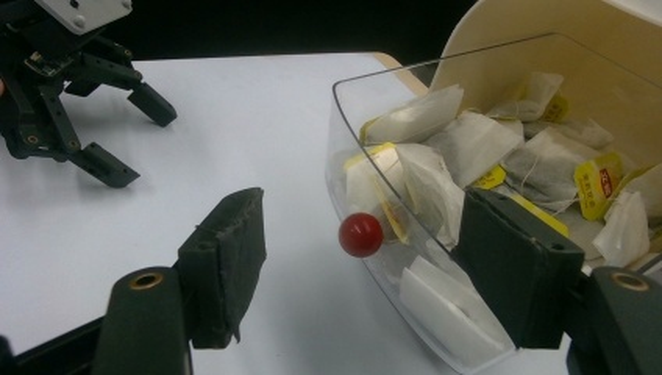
> need distance the spot at x=327, y=99 to the small red knob near x=359, y=235
Use centimetres. Roughly is fine.
33 centimeters.
> How far into the scene is the small red knob near x=359, y=235, counting from the camera? Use centimetres. Roughly is fine.
12 centimeters.
> Work out which of the spot at x=327, y=99 and the spot at x=629, y=211 is closer to the camera.
The spot at x=629, y=211.
> How far does the camera sit from the spot at x=640, y=355? Use centimetres. Roughly is fine.
5 centimeters.
